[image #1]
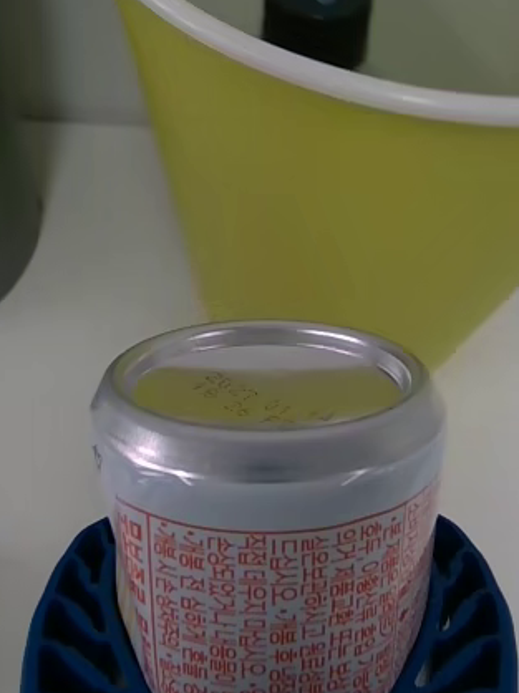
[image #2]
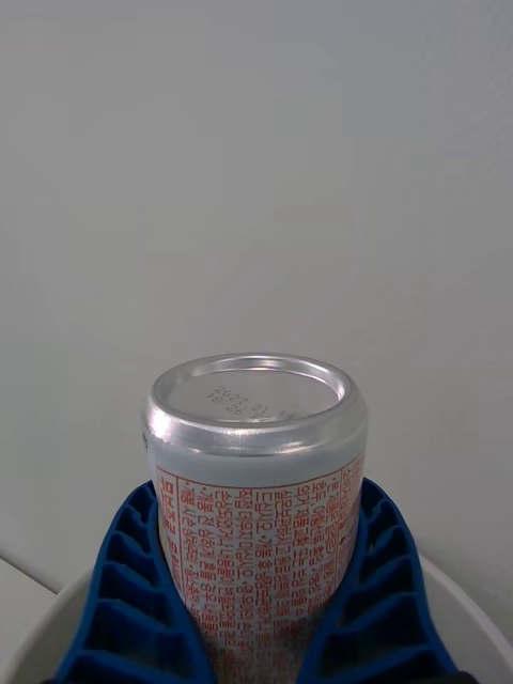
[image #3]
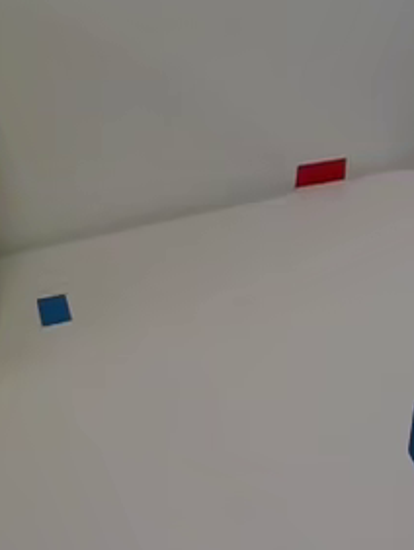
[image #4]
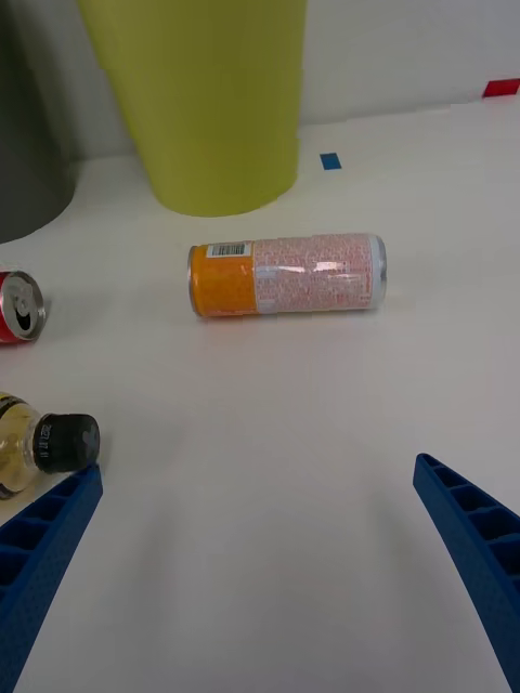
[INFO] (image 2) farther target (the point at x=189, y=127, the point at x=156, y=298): the point at x=156, y=298
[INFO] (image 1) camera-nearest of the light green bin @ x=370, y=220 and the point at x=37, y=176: the light green bin @ x=370, y=220
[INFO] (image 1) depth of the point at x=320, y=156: 6 inches
